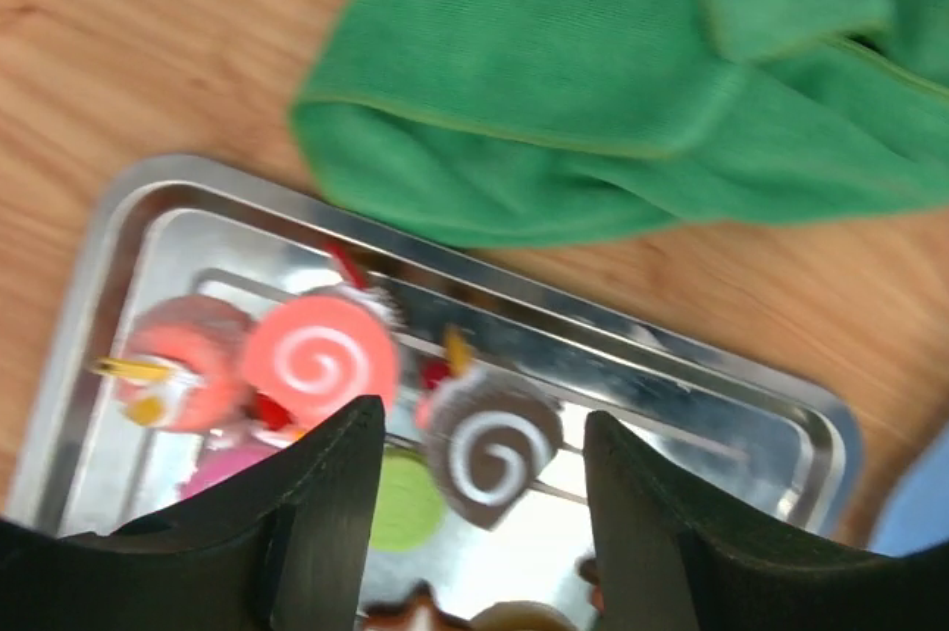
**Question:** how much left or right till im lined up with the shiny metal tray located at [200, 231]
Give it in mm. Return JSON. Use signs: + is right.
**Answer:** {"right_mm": -118}

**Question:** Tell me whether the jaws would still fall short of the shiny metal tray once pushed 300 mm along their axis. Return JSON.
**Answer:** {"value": false}

